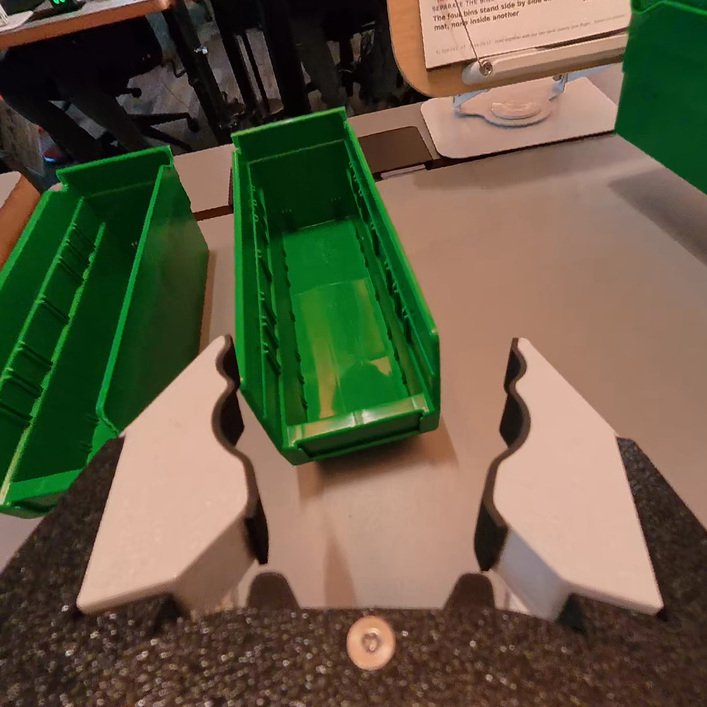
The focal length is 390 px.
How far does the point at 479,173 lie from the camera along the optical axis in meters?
0.45

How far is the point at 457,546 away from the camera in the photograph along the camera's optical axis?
0.22 metres

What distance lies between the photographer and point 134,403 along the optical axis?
0.762ft

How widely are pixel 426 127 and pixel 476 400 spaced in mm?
423

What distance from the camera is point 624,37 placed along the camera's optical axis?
352 millimetres

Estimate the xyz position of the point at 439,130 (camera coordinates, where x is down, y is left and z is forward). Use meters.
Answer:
(-0.286, -0.113, 0.517)

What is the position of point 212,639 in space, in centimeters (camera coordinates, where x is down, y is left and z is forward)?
(3.7, 1.8, 4.9)

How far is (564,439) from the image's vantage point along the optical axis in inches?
3.30

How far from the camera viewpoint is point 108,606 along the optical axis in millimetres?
58

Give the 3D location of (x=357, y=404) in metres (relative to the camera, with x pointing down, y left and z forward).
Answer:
(0.040, -0.004, 0.295)

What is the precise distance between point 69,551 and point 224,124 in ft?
5.62

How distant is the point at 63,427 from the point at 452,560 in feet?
0.94

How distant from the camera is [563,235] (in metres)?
0.37

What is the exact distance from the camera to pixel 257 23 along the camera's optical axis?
1.41 meters

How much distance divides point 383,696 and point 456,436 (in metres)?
0.23

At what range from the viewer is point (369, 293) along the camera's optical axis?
14.35 inches

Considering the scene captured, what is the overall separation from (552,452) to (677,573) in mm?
28
